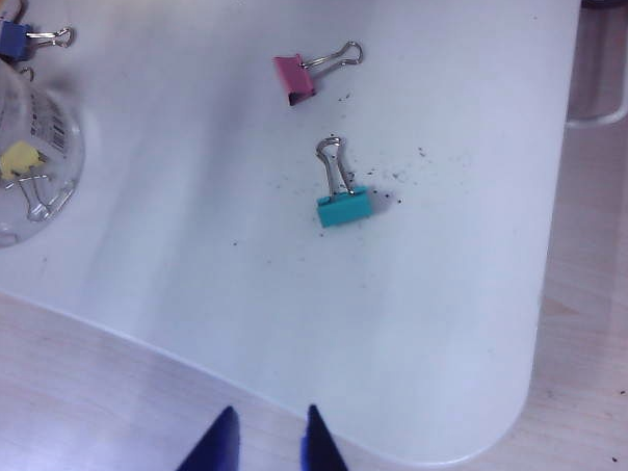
what depth is the surface at 298,440 at
Answer:
10.7 inches.
By what amount is the surface at 559,186 deeper than the surface at 478,427?
Answer:
3.0 inches.
Camera-to-surface at 290,164 range?
Answer:
10.0 inches.
In the actual world, the surface at 462,10 is how far from the surface at 173,127?
Answer:
6.9 inches.
Estimate the camera's range to the surface at 173,127.
Answer:
10.8 inches.
